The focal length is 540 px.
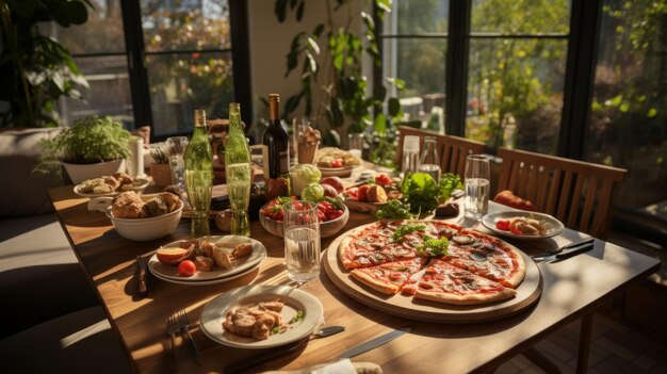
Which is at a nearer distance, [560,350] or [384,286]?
[384,286]

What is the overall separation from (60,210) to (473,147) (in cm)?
178

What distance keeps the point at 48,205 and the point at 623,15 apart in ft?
10.6

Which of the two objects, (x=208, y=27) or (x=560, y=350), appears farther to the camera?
(x=208, y=27)

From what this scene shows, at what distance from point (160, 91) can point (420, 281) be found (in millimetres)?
3823

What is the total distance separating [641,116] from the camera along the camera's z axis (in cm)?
281

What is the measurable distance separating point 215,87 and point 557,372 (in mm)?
3804

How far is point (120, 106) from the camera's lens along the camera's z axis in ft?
14.6

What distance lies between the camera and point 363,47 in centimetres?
468

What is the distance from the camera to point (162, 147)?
90.1 inches

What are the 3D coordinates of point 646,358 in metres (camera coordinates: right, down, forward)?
(1.40, 0.77, 2.44)

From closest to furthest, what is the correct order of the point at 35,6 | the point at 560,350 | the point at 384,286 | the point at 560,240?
the point at 384,286, the point at 560,240, the point at 560,350, the point at 35,6

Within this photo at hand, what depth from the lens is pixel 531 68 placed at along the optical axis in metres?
3.38

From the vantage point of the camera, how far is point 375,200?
6.07 ft

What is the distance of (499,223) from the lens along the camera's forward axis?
1.67 meters

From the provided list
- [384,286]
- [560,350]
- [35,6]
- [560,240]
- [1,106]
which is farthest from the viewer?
[1,106]

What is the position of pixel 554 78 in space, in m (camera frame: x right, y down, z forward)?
(1.32, -0.65, 3.23)

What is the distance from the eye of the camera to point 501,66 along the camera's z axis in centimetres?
359

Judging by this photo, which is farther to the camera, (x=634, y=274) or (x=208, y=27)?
(x=208, y=27)

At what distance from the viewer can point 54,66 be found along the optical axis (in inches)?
147

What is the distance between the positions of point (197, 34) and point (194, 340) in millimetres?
3964

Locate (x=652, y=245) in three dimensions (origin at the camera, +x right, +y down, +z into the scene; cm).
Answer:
(166, 30, 282)

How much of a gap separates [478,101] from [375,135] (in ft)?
3.22
